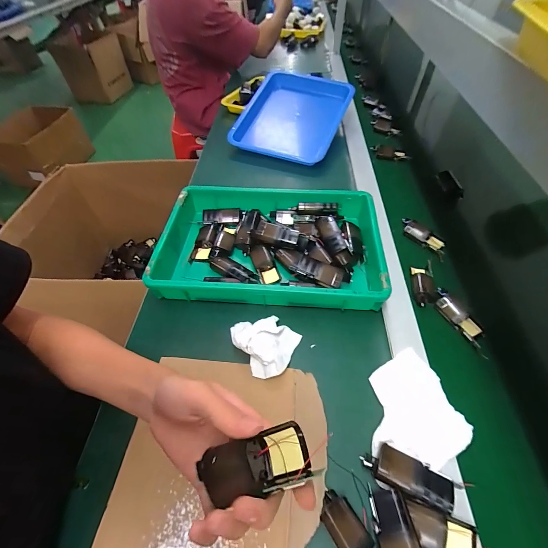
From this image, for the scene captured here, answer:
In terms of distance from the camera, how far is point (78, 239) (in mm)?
1121

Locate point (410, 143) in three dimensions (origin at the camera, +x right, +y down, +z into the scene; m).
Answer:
(0.361, -0.345, 0.743)

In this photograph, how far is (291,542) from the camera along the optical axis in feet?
0.933

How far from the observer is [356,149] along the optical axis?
870mm

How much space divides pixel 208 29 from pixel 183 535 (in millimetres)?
1461

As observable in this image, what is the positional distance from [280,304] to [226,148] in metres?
0.501

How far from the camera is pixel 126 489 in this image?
312mm

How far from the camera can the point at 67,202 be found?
102.8 cm

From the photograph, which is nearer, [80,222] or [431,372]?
[431,372]

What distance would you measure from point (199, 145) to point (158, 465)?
1.470m

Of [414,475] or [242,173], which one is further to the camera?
[242,173]

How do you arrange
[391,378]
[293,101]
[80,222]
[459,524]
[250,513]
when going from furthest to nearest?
[80,222] > [293,101] > [391,378] > [459,524] > [250,513]

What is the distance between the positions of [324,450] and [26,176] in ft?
8.327

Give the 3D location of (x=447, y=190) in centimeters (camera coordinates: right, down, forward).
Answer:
(41.0, -19.8, 66.4)

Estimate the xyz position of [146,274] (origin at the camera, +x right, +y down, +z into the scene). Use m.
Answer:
(-0.196, 0.001, 0.431)

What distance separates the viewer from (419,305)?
46.4 centimetres

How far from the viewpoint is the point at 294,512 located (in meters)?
0.297

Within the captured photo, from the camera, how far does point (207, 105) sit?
4.193 ft

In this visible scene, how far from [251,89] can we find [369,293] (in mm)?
868

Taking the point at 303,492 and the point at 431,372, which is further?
the point at 431,372

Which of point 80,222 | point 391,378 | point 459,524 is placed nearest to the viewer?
point 459,524

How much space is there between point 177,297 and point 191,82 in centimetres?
117.6

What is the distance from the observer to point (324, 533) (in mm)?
289
